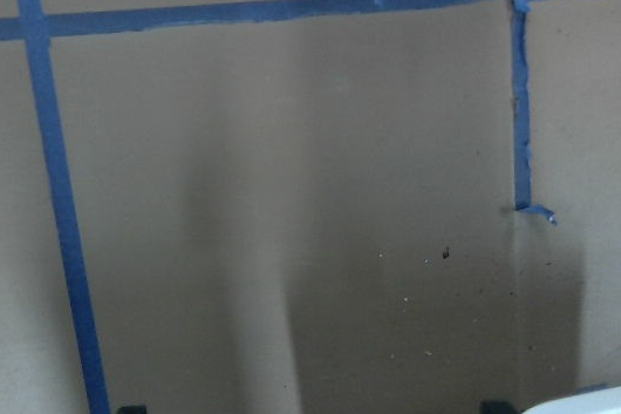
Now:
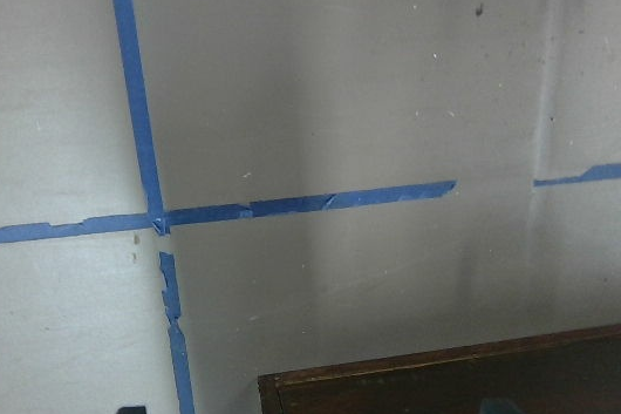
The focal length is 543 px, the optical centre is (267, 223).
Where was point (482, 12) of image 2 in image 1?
[448, 254]
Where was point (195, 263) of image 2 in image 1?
out of view
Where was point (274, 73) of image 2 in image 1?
[240, 330]
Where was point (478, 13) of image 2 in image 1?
[445, 256]
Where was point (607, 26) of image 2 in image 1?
[573, 256]
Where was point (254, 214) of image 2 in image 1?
out of view
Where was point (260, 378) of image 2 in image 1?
out of view
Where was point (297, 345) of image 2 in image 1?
out of view
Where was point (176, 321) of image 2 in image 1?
out of view
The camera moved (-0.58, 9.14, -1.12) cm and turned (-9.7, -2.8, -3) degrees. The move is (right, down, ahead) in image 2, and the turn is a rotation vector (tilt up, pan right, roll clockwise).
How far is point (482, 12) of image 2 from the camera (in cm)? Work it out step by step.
Match in image 1: (448, 254)
Lens distortion: small
With the camera's turn undone = (448, 254) rotated by (9.7, 2.8, 3) degrees = (479, 172)
Shift in y = 172 - 12 = 160 px
Pixels from centre = 172 - 223 = -51 px
Depth = (focal length * move down - pixels from centre * move ahead) / shift = (543 * 9.14 - (-51) * (-1.12)) / 160 = (4963.02 - 57.12) / 160 = 4905.9 / 160 = 30.7 cm
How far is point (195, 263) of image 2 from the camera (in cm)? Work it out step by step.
Match in image 1: out of view, so can't triangulate
Depth by eye ≈ 33.8 cm
